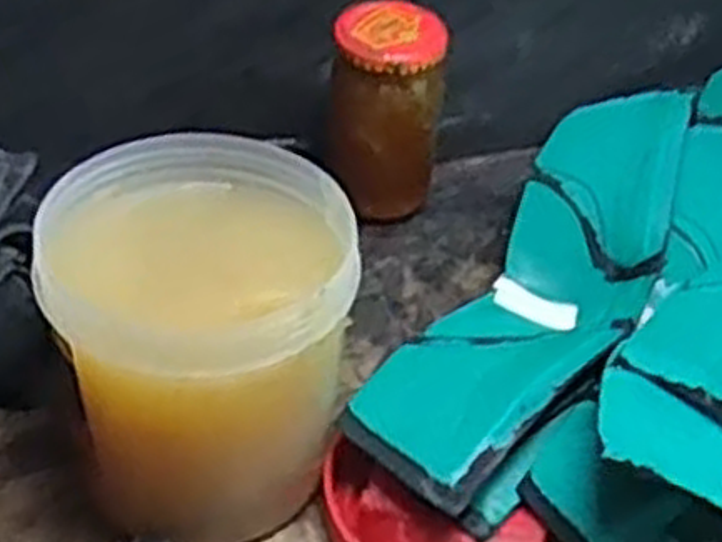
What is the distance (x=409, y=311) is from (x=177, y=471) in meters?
0.185

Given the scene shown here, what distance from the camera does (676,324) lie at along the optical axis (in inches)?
19.81

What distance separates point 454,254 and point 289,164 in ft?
0.646

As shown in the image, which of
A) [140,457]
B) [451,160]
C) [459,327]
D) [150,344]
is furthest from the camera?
[451,160]

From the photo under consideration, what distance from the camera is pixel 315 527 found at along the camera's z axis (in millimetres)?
501

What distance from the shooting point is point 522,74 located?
2.437 ft

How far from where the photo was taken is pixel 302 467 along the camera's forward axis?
49.6 centimetres

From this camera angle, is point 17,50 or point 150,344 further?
point 17,50

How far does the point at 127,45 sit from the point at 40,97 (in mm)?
56

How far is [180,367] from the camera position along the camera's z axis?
41.3 cm

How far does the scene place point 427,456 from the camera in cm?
47.1

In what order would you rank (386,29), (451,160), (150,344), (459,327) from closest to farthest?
(150,344) < (459,327) < (386,29) < (451,160)

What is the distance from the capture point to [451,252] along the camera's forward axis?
657 millimetres

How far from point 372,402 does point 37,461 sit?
14.8 centimetres

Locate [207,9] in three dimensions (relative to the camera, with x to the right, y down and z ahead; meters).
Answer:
(-0.085, -0.146, 0.654)

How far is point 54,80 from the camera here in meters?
0.659

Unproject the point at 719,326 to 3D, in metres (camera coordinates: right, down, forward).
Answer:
(0.155, 0.024, 0.495)

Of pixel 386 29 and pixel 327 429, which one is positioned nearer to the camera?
pixel 327 429

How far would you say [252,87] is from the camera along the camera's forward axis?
68.0 cm

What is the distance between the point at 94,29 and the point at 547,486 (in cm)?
35.7

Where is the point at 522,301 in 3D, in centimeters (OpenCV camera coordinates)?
(8.3, 1.5, 59.1)

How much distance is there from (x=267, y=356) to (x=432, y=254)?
252 mm
